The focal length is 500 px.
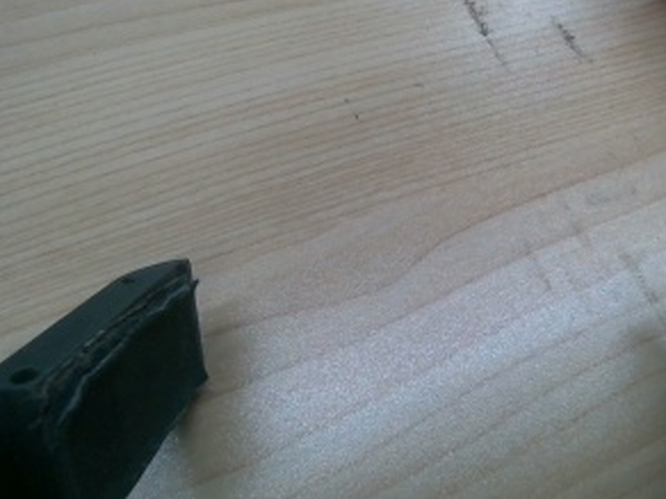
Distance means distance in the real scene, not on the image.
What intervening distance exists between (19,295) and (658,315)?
0.133 metres

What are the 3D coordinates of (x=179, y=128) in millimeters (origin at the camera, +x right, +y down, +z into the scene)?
(-38, -30, 127)

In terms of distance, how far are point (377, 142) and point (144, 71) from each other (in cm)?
6.7

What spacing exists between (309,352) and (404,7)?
0.333 ft

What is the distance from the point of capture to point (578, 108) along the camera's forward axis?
11.8 cm

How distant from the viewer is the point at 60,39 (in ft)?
0.476

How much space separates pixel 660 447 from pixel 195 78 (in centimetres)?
13.5

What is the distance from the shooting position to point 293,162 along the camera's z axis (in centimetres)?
11.9

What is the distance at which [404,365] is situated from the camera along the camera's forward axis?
0.095 metres

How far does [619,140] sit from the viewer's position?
0.112 meters

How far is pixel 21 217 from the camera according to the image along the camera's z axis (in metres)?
0.120

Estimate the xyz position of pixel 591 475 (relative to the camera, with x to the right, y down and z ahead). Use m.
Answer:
(0.046, 0.040, 0.083)

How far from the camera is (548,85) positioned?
4.80 inches

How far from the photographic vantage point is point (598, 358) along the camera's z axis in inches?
3.59

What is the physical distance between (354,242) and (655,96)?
0.087 m

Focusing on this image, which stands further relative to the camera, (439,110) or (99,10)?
(99,10)

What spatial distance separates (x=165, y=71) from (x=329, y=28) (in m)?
0.046

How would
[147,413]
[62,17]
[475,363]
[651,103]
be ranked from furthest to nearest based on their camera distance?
1. [62,17]
2. [651,103]
3. [475,363]
4. [147,413]

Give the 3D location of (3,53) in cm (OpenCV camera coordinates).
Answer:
(-8.9, -5.4, 14.5)

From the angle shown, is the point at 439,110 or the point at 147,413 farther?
the point at 439,110

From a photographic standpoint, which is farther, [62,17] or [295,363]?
[62,17]

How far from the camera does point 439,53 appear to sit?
13.0cm

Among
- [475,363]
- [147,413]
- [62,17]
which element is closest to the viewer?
[147,413]
